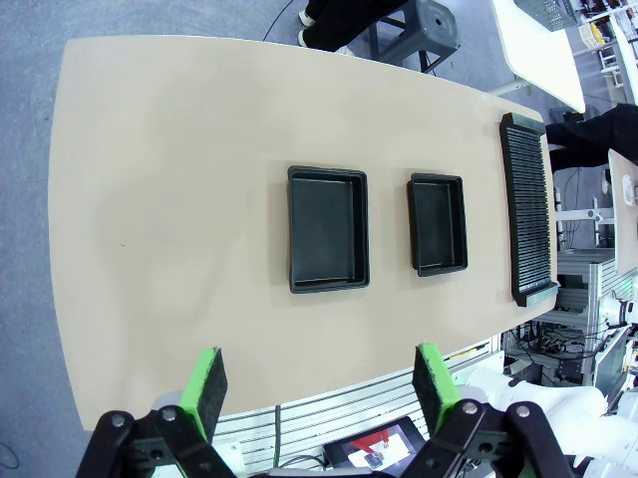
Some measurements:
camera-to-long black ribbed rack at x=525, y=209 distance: 32 inches
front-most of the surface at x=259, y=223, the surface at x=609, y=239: the surface at x=259, y=223
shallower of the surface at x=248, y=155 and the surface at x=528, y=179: the surface at x=248, y=155
